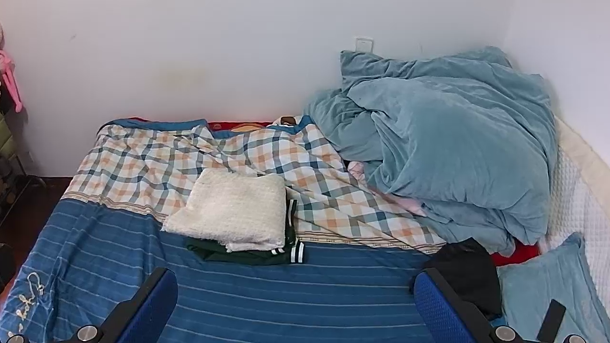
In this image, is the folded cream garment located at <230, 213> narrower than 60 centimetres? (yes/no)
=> yes
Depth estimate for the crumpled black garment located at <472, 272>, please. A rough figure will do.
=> roughly 80 centimetres
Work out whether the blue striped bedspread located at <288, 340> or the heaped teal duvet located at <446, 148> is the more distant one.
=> the heaped teal duvet
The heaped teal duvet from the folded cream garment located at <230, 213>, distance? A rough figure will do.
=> roughly 74 centimetres
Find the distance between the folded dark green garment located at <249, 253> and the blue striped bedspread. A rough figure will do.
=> roughly 30 centimetres
